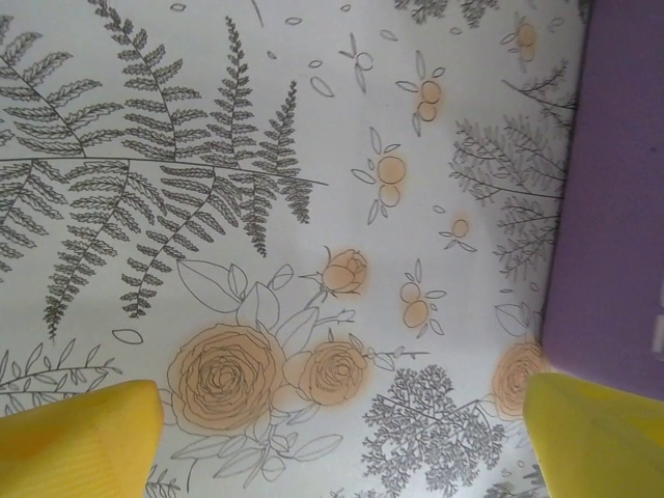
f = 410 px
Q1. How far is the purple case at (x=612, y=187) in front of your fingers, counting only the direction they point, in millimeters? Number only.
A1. 100

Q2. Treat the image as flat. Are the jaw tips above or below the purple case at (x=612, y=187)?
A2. below

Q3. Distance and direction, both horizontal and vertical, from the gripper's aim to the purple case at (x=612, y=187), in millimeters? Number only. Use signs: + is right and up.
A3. [+119, +20]

